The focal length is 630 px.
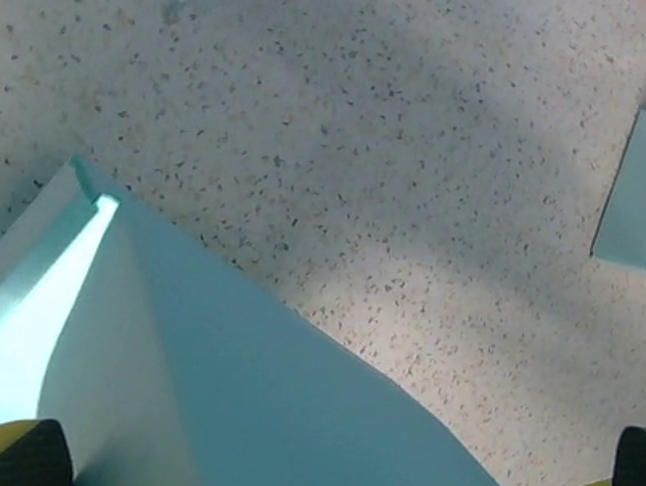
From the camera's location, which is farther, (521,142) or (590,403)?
(590,403)

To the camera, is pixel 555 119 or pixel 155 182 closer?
pixel 155 182

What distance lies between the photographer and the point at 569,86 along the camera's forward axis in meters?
0.37

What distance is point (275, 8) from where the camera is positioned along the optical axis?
245mm

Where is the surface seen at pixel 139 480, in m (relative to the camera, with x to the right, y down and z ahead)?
(-0.027, 0.035, 0.092)

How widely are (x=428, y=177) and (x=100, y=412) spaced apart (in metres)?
0.23

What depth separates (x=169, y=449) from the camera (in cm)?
9.3

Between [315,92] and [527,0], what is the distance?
0.466 feet

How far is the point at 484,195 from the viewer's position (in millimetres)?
347

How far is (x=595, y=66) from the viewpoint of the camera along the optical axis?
0.38 metres

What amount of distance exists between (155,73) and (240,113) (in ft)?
0.12

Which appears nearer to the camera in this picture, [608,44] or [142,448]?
[142,448]

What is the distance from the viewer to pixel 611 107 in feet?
1.30

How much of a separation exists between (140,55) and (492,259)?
9.19 inches

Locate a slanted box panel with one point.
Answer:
(222, 453)

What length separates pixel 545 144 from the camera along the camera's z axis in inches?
14.41

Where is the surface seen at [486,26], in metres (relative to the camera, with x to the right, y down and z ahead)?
(0.083, -0.110, 0.313)

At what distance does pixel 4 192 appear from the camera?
0.21 meters
